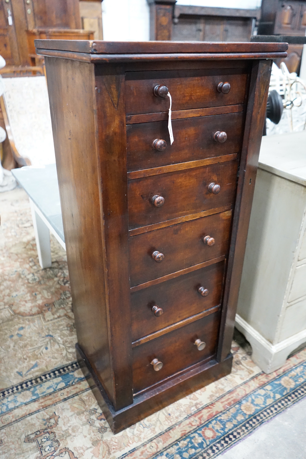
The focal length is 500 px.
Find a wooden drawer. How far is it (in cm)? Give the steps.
Location: (183, 89)
Endpoints: (125, 94), (246, 85)
Apparent size = sqrt((246 - 125)^2 + (94 - 85)^2) = 121 px
Actual size ≈ 28.5 cm
Depth = focal length * actual size / apparent size = 500 * 28.5 / 121 = 117.8 cm
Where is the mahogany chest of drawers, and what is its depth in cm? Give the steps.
Location: (154, 208)
Endpoints: (143, 417), (162, 42)
Apparent size = sqrt((162 - 143)^2 + (417 - 42)^2) = 375 px
Actual size ≈ 97.6 cm
Depth = focal length * actual size / apparent size = 500 * 97.6 / 375 = 130.1 cm
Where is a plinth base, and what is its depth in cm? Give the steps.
Location: (152, 394)
Endpoints: (97, 401), (230, 371)
Apparent size = sqrt((230 - 97)^2 + (401 - 371)^2) = 136 px
Actual size ≈ 43.4 cm
Depth = focal length * actual size / apparent size = 500 * 43.4 / 136 = 159.6 cm
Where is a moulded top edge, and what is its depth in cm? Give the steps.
Location: (159, 47)
Endpoints: (35, 43), (286, 48)
Apparent size = sqrt((286 - 35)^2 + (48 - 43)^2) = 251 px
Actual size ≈ 55.0 cm
Depth = focal length * actual size / apparent size = 500 * 55.0 / 251 = 109.6 cm
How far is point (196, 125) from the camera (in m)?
1.221
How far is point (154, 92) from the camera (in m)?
1.122
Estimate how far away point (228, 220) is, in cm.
142.7
